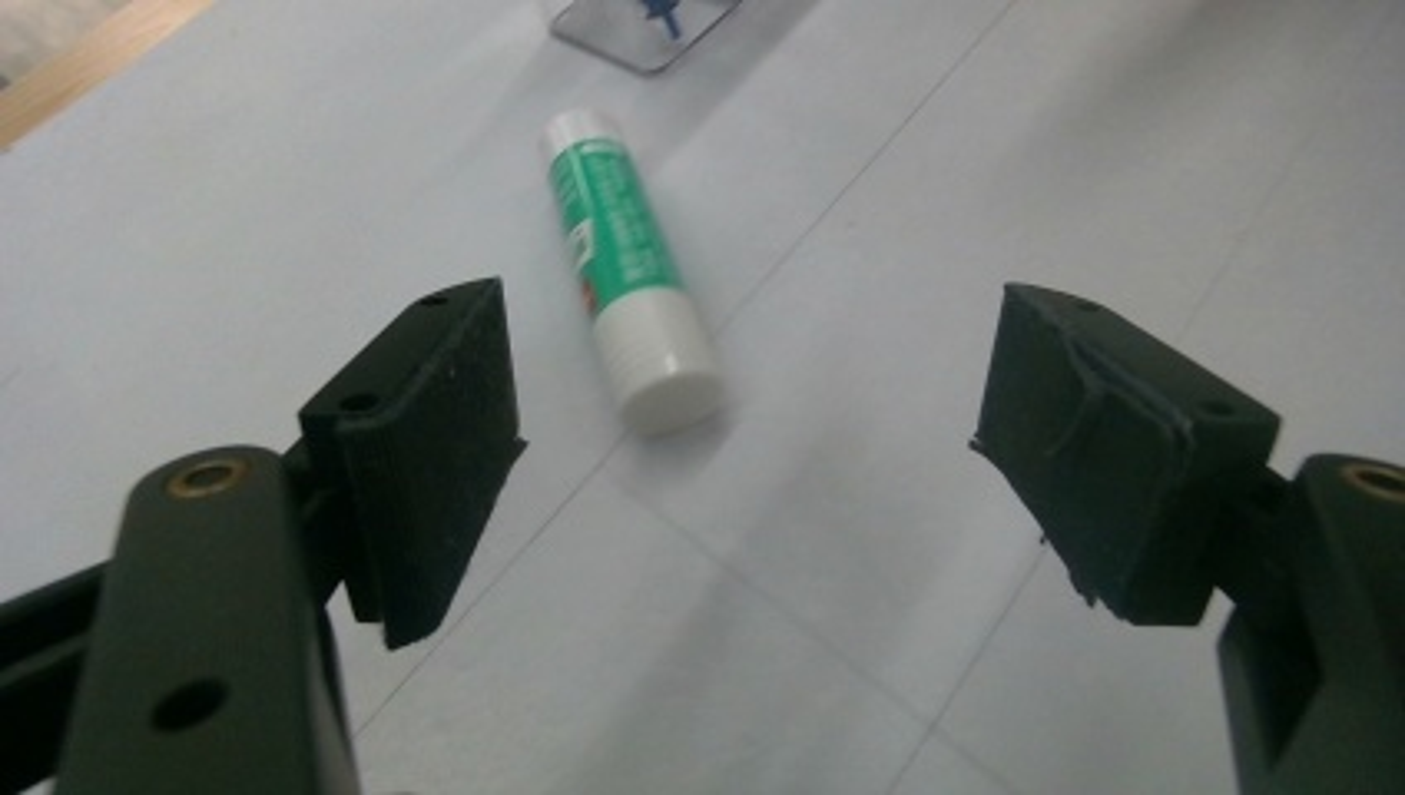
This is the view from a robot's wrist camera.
Prompt: Does the glue stick fit in 10 millimetres of space side to side? Write 1 for yes and 0 for no.
Response: 0

